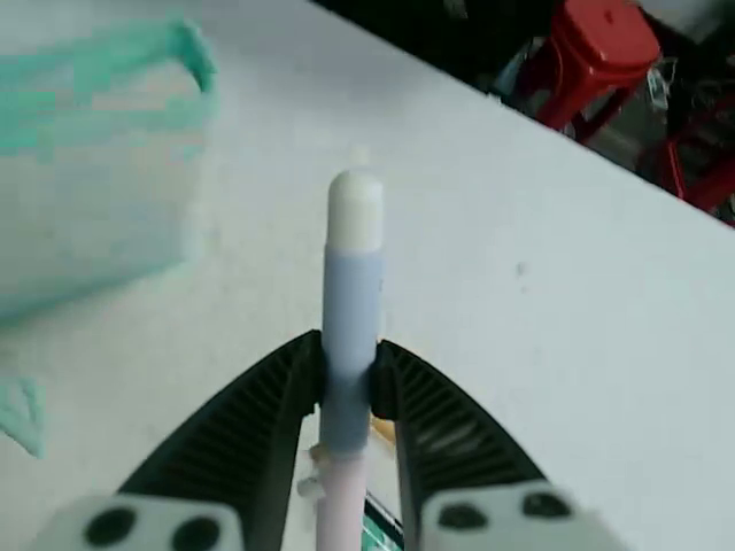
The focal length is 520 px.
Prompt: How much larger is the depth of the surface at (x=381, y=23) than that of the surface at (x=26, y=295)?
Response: about 25.9 cm

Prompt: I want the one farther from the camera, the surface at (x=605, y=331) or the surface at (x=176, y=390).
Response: the surface at (x=605, y=331)

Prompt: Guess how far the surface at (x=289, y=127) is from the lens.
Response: about 40.9 cm

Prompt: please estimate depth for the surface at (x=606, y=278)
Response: about 45.5 cm

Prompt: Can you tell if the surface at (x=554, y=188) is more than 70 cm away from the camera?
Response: no

